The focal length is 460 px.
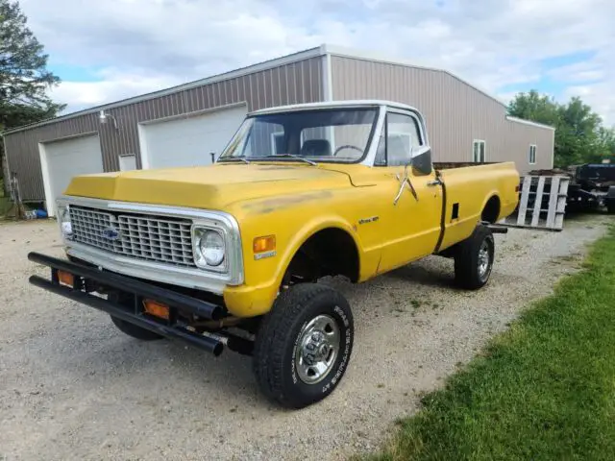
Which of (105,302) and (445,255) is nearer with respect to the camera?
(105,302)

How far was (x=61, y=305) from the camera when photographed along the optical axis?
17.6 feet

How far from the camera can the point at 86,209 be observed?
336cm

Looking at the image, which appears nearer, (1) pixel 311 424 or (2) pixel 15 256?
(1) pixel 311 424

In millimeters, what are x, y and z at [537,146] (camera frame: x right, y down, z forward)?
(12196, -4456, 24391)

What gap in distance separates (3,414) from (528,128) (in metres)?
24.3

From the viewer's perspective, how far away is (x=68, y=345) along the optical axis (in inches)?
167

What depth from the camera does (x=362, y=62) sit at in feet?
32.2

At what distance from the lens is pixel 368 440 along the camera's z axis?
2.75 m

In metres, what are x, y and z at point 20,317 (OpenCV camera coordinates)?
(-3.15, 0.95, 5.05)

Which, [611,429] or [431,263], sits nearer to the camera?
[611,429]

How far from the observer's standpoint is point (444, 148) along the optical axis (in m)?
13.9

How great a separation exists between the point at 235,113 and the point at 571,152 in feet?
151

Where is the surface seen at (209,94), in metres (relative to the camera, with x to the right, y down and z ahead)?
(-2.41, -3.37, 11.39)

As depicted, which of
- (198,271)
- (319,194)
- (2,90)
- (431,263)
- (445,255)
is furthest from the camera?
(2,90)

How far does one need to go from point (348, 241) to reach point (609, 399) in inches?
78.6

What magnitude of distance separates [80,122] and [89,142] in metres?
0.80

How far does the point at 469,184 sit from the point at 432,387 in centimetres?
264

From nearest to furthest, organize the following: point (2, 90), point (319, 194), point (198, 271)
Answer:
1. point (198, 271)
2. point (319, 194)
3. point (2, 90)

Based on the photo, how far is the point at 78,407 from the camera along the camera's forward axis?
3.20m

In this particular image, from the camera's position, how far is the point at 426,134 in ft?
16.4

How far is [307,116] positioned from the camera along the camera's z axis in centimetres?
431

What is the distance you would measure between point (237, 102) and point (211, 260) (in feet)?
28.9
